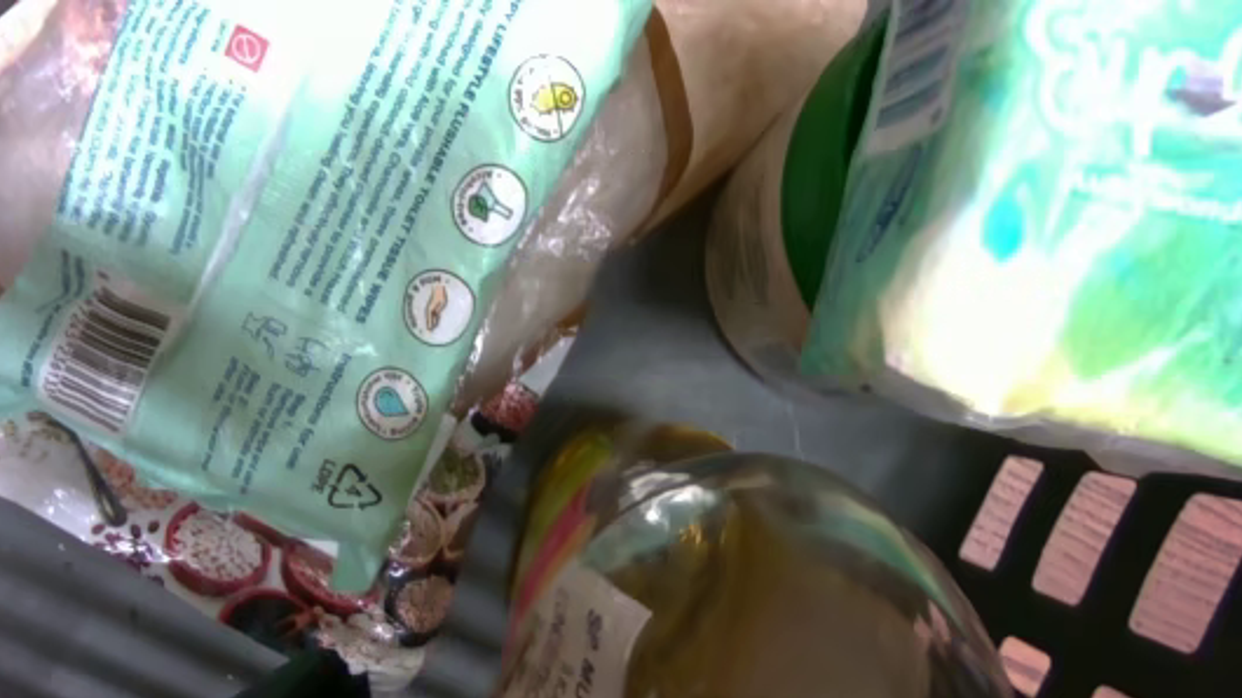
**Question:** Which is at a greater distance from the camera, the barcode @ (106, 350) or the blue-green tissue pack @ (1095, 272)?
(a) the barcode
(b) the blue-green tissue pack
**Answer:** a

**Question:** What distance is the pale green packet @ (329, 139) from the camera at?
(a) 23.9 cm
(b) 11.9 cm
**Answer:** b

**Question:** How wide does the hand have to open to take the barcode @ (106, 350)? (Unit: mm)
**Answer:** 15 mm

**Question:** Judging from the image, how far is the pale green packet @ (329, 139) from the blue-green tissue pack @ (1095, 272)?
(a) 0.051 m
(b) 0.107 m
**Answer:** b

